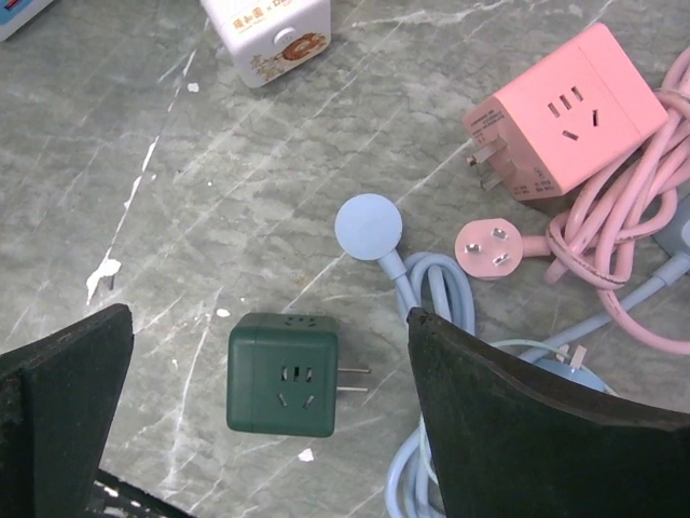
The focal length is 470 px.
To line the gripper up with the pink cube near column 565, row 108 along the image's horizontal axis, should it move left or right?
right
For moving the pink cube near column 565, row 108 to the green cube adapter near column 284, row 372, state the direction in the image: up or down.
down
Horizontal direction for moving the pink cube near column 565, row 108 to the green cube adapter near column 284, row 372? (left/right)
left
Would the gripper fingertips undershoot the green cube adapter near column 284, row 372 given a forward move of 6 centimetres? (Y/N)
N
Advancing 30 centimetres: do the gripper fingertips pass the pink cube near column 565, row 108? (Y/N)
Y
